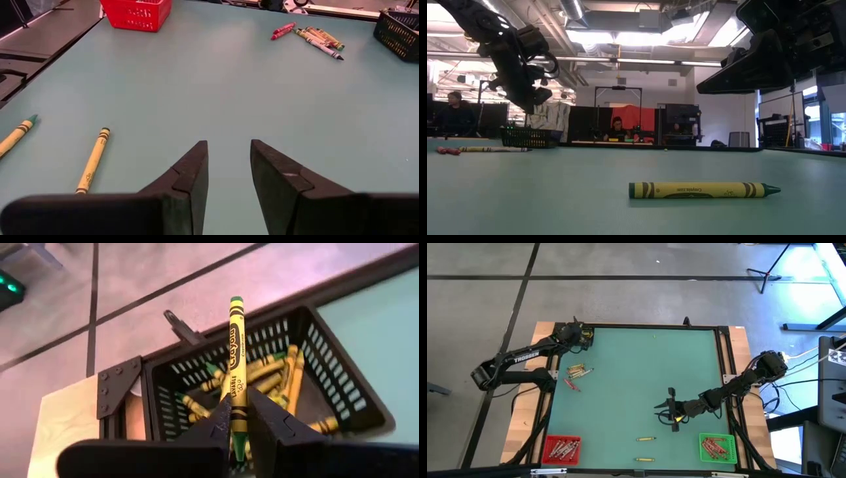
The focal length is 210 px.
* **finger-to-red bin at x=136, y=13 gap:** 0.361 metres
